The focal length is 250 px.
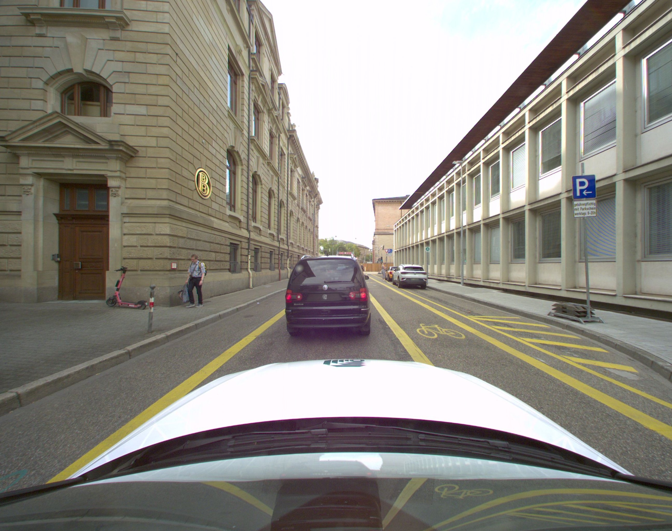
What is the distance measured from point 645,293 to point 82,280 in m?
17.8

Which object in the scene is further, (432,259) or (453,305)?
(432,259)

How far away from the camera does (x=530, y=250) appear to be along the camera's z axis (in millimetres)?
11524

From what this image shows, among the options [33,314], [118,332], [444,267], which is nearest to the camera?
[118,332]

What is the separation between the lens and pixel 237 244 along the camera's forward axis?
14204 mm

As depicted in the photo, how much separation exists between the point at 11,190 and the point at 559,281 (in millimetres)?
19726

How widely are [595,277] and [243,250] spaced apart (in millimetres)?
15594

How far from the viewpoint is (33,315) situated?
252 inches

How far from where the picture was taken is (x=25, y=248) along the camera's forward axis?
25.9 feet

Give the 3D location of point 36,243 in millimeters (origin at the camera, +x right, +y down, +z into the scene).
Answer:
(-9645, -627, 7972)

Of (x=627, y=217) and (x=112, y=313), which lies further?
(x=627, y=217)

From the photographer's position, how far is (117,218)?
8.07 m

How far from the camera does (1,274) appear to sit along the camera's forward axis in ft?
26.0

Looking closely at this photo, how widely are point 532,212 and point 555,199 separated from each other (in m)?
1.44

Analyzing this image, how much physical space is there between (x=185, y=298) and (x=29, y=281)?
4.65 metres

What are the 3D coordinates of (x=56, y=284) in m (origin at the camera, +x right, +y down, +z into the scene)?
(-9.53, 0.67, 8.42)

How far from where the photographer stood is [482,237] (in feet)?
50.8

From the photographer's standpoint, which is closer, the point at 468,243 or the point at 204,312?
the point at 204,312

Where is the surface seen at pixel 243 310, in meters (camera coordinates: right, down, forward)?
(-3.48, 1.65, 9.00)

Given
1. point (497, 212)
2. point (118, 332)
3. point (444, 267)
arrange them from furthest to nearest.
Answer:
1. point (444, 267)
2. point (497, 212)
3. point (118, 332)

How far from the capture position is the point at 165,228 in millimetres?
8255

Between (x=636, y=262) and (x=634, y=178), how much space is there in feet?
8.07

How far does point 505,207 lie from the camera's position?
44.2 feet
